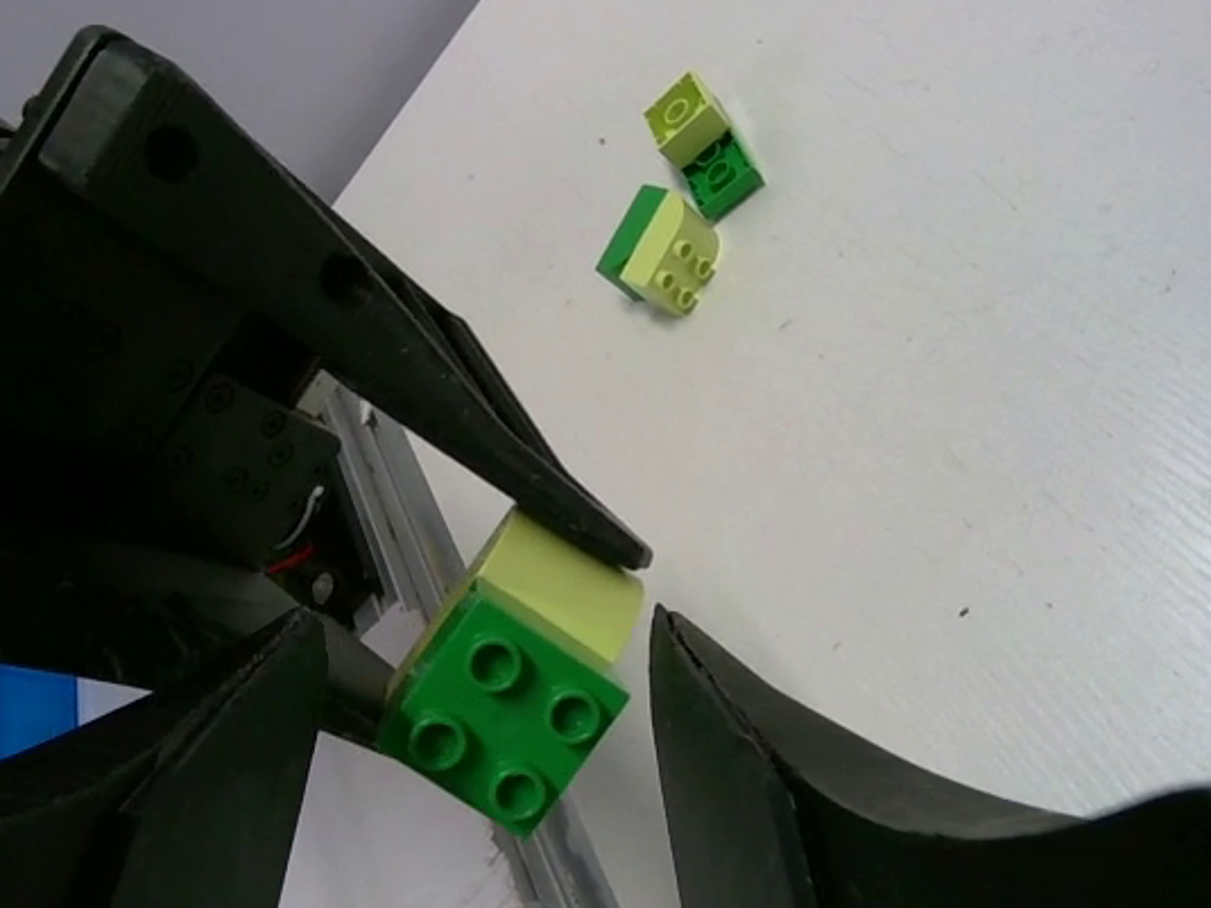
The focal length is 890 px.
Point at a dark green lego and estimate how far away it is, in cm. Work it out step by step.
Location: (505, 705)
Edge pixels: (446, 788), (555, 629)
Size in pixels = √((555 - 446)² + (788 - 629)²) = 193 px
Real size ≈ 3.3 cm
Depth = focal length × real size / size in pixels = 890 × 3.3 / 193 = 15.2 cm
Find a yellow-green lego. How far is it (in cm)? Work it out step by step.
Location: (686, 121)
Edge pixels: (657, 143), (713, 97)
Size in pixels = √((713 - 657)² + (143 - 97)²) = 72 px
Real size ≈ 3.5 cm
Depth = focal length × real size / size in pixels = 890 × 3.5 / 72 = 43.3 cm
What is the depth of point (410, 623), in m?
0.501
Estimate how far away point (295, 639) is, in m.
0.129
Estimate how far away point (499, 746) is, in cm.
14.9
